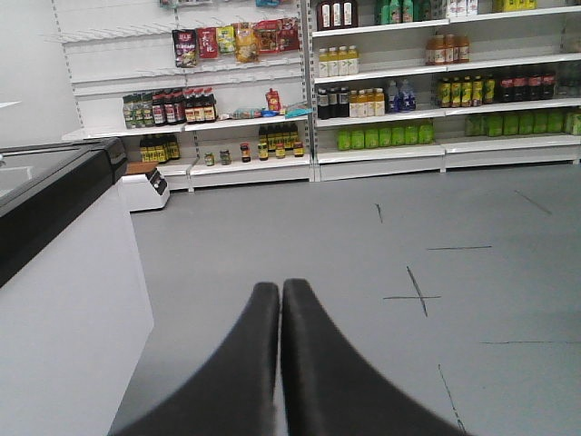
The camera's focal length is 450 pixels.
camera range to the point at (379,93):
3.1 metres
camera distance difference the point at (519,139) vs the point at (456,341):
1.7 metres
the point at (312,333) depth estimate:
0.1 metres
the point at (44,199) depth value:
0.7 metres
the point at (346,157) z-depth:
3.2 metres
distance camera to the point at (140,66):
3.4 metres
